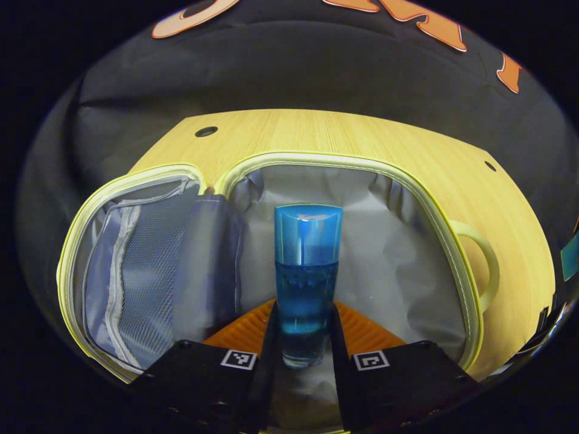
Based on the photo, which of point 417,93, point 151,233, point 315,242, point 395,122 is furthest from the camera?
point 395,122

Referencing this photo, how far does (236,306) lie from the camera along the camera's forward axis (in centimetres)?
14.8

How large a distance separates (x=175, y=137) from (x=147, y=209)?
332mm

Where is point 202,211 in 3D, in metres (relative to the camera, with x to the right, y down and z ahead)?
(-0.078, -0.006, 0.160)

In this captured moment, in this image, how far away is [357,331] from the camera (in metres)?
0.087

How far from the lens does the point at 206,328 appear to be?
0.098m

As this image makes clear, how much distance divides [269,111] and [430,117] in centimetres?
50.3

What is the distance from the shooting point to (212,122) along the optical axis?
0.461 metres

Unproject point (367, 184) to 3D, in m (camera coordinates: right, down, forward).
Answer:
(0.097, -0.048, 0.227)

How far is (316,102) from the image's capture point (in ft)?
1.465

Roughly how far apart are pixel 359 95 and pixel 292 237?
0.522 m

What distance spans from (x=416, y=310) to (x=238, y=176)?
0.253 m

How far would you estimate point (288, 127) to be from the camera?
42.3 cm

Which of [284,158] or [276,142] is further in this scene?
[276,142]

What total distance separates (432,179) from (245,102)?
0.528 m

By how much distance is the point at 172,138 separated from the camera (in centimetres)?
42.5

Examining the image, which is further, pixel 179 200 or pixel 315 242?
pixel 179 200

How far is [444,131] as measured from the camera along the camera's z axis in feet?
1.433

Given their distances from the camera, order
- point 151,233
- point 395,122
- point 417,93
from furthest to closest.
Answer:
point 395,122, point 417,93, point 151,233

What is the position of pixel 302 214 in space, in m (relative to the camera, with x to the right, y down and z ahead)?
(0.007, -0.002, 0.105)

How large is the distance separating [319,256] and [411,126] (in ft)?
2.025

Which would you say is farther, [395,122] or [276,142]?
[395,122]

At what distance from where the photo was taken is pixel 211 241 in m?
0.144
